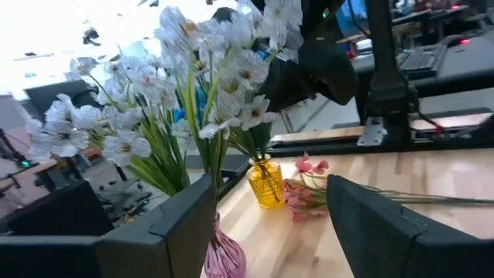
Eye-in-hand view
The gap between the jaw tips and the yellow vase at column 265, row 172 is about 39.1 cm.
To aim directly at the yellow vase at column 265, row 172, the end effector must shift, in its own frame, down.
